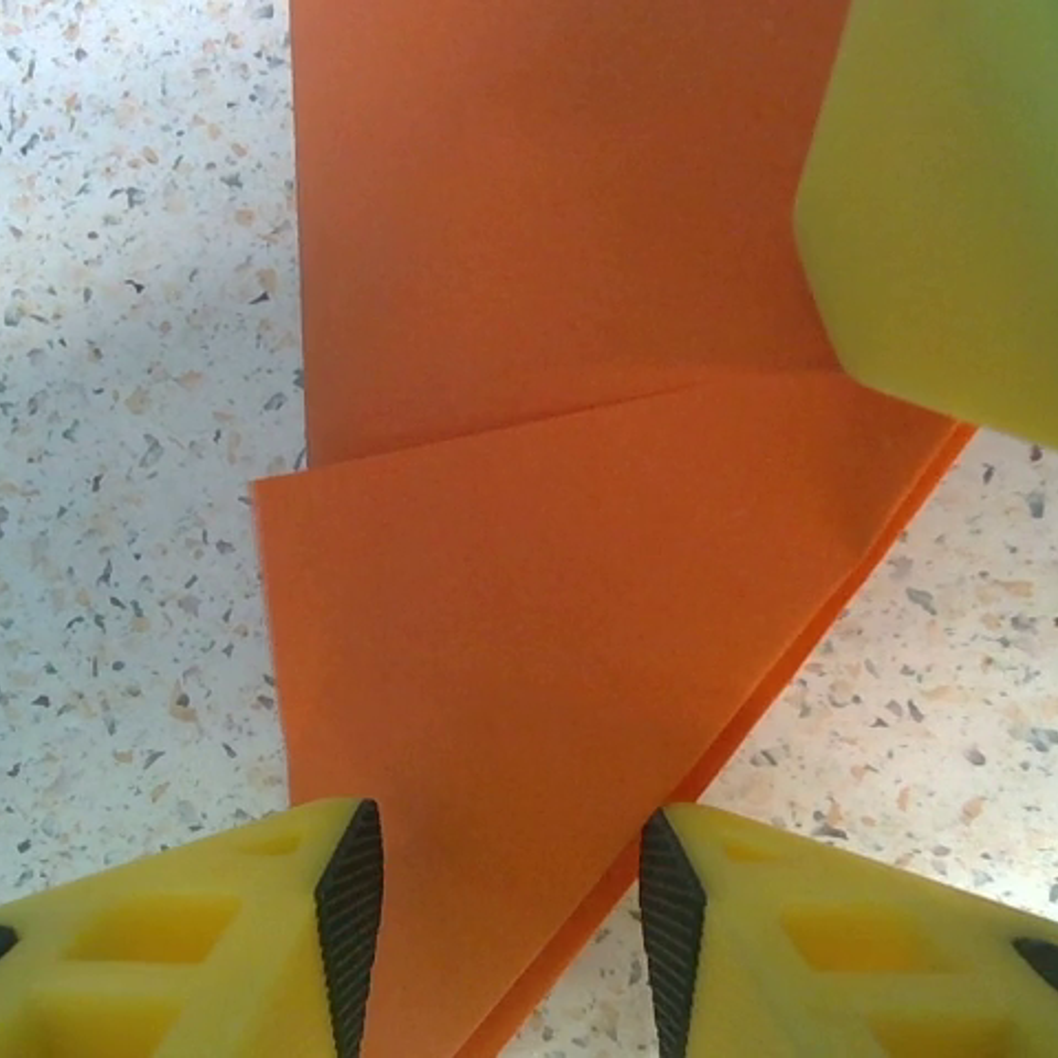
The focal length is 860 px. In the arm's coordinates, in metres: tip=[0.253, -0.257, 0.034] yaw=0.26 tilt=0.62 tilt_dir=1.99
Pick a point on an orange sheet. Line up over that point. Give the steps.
Orange sheet: pixel (627, 490)
Where the gripper would land: (528, 810)
Gap right in the image ~ 0.013 m
Gap up in the image ~ 0.042 m
Image right, in the arm's axes = (cos(yaw), sin(yaw)) = (cos(0.26), sin(0.26)) = (0.966, 0.257)
Image up, in the arm's axes = (-sin(yaw), cos(yaw)) = (-0.257, 0.966)
Move = gap right * image right + gap up * image up = 0.013 * (0.966, 0.257) + 0.042 * (-0.257, 0.966) = (0.002, 0.044) m
Target = tip + move = (0.253, -0.257) + (0.002, 0.044) = (0.255, -0.213) m
Distance to move = sqrt(0.002**2 + 0.044**2) = 0.044 m
Lined up before moving (within 0.02 m)? 0.044 >= 0.02, so no
